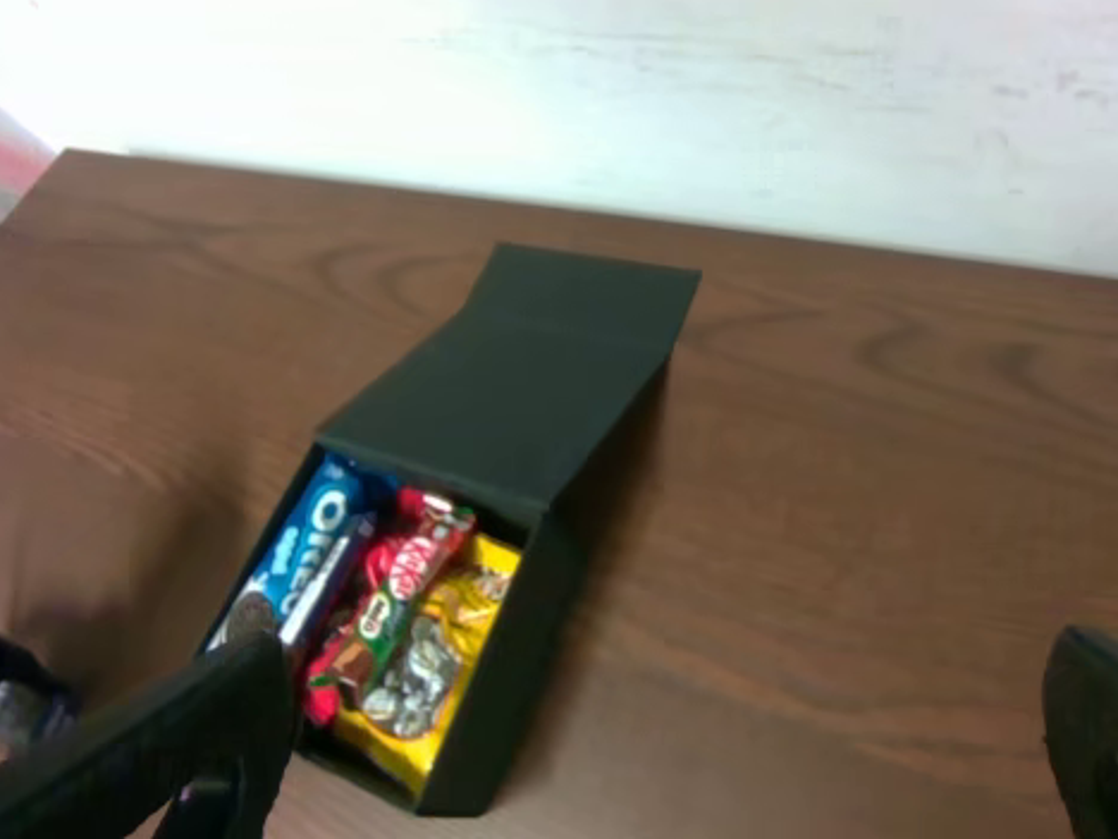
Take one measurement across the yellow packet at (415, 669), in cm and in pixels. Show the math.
True span ≈ 15.0 cm
Endpoints: (374, 762), (477, 536)
Apparent span = √((477 − 374)² + (762 − 536)²) = 248 px
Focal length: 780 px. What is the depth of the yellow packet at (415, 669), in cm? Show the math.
Depth = focal length × true span / apparent span = 780 × 15.0 / 248 = 47.2 cm
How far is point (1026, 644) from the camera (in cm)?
44.6
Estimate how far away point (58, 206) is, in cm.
93.6
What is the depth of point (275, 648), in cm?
9.4
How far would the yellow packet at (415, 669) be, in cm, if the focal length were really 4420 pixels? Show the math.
Depth = focal length × true span / apparent span = 4420 × 15.0 / 248 = 267.3 cm
